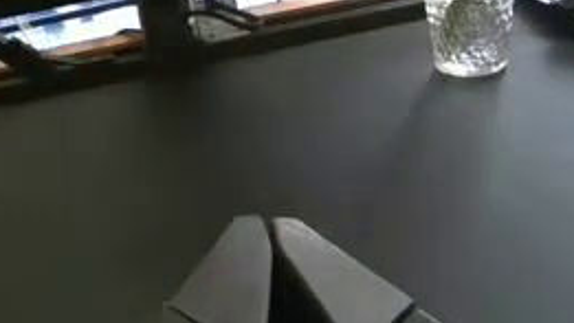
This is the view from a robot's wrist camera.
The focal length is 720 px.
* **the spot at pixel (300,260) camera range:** 0.089m
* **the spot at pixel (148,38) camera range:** 0.736m
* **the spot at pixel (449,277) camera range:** 0.384m
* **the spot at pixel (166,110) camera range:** 0.648m
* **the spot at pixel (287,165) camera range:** 0.518m
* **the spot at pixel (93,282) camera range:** 0.414m
